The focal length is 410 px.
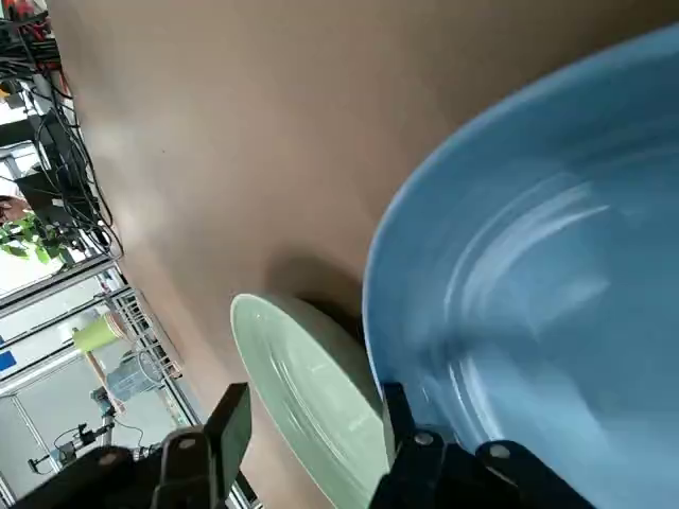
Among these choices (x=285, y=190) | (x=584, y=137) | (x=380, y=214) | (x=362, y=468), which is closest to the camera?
(x=584, y=137)

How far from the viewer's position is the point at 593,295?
0.105 metres

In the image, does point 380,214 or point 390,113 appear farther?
point 380,214

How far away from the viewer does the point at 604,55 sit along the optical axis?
6.8cm

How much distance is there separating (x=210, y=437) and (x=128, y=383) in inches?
43.18

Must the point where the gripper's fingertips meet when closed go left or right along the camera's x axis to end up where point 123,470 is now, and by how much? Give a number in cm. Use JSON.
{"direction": "left", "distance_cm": 4.4}

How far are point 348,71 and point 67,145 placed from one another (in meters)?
0.891

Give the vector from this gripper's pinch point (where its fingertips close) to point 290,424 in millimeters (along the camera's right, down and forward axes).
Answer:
(-33, 83, 178)

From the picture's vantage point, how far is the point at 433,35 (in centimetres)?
10.5

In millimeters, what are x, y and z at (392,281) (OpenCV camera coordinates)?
(16, 8, 130)

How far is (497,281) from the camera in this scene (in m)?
0.123

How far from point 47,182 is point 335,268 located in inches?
39.62

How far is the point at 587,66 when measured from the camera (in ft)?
0.228

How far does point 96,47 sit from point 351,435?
0.389m

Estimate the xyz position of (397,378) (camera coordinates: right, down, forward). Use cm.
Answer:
(2.1, 4.4, 14.9)

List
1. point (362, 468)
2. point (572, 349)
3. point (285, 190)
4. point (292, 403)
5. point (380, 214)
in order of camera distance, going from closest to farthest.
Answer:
point (572, 349) → point (380, 214) → point (285, 190) → point (362, 468) → point (292, 403)

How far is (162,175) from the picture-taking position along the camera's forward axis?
1.233 ft

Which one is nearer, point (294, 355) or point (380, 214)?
point (380, 214)

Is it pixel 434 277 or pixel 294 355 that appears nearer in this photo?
pixel 434 277

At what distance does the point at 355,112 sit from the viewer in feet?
0.462

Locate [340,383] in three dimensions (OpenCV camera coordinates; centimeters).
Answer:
(-0.1, 8.1, 26.0)

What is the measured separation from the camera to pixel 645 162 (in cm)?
8.3

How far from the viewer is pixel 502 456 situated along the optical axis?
0.098m

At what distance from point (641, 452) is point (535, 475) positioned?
0.048 meters

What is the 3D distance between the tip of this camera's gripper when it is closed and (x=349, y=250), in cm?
6.5

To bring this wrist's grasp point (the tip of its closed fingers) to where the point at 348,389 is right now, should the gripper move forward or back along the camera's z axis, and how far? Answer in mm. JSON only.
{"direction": "forward", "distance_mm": 99}
